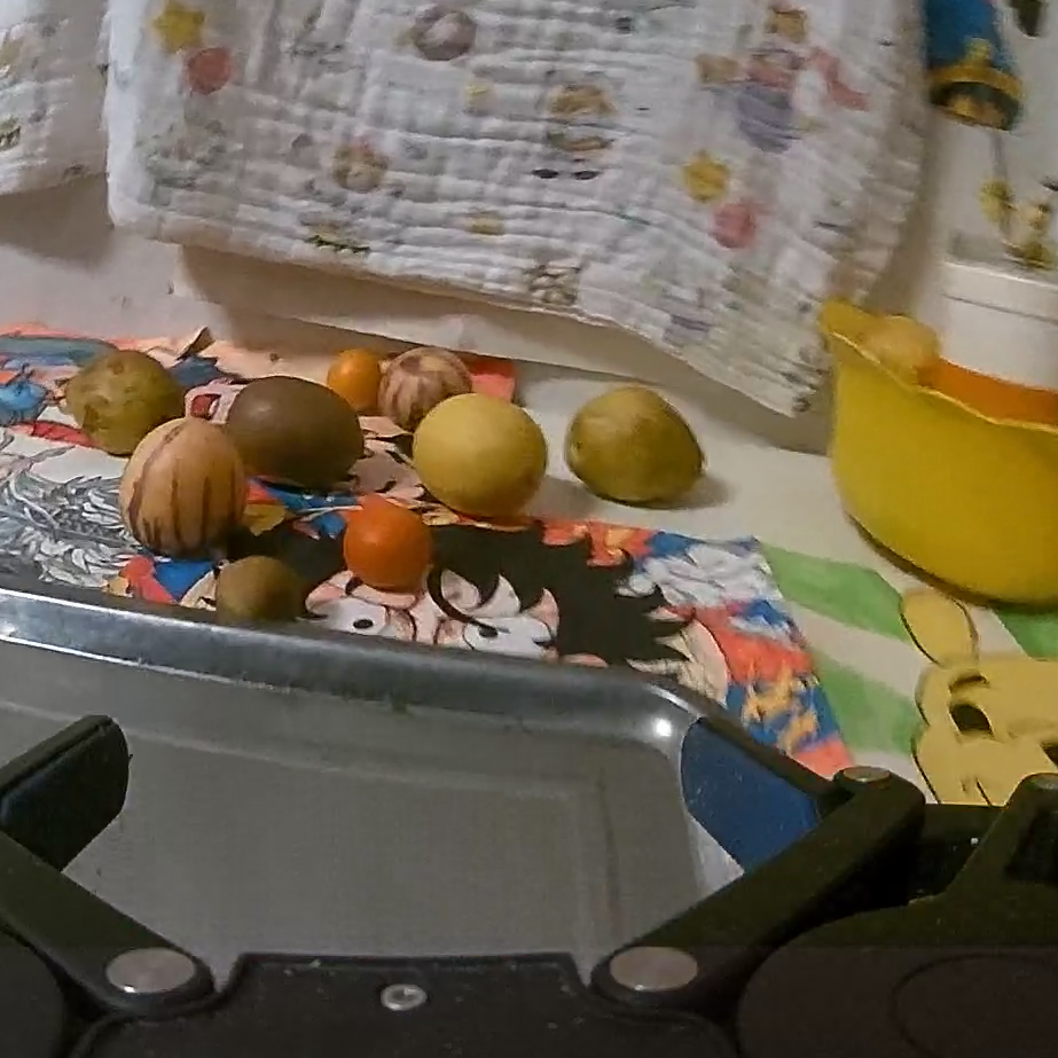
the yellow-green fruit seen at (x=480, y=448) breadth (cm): 6.2
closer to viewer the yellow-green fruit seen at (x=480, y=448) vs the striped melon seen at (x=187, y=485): striped melon
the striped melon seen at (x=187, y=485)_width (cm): 4.9
